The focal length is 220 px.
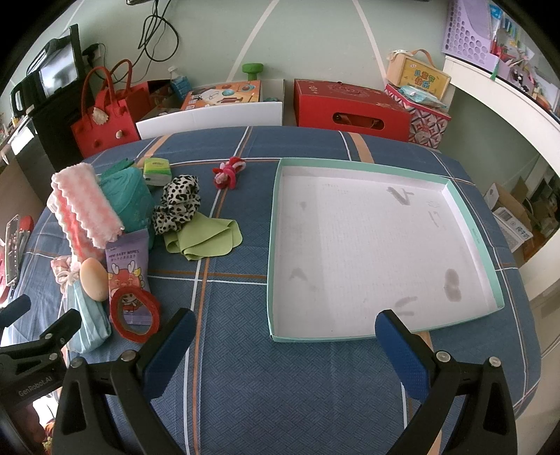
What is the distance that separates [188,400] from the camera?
142mm

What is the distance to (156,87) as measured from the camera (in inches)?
18.16

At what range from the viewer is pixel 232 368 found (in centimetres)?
16.3

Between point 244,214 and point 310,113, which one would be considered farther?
point 310,113

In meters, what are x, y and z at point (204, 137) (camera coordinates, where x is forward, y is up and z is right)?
(0.387, 0.229, -0.165)

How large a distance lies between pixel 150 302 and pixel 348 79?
2.772ft

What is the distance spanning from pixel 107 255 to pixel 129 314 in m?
0.068

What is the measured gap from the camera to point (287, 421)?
13.7 cm

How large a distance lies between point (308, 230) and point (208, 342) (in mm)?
160

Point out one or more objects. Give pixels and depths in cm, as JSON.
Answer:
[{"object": "green cloth", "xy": [206, 240], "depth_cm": 23.0}, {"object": "desk", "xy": [245, 368], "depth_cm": 16.4}, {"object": "teal tray", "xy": [349, 335], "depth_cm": 18.1}]

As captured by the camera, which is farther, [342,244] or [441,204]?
[441,204]

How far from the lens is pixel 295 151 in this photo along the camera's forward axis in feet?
1.142

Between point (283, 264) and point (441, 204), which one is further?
point (441, 204)

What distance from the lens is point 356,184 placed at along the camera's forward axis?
29.1 cm

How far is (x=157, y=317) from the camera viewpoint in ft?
0.554

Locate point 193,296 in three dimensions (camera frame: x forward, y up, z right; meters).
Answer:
(0.200, -0.050, -0.091)

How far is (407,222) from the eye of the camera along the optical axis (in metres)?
0.256

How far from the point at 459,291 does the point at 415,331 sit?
97 mm
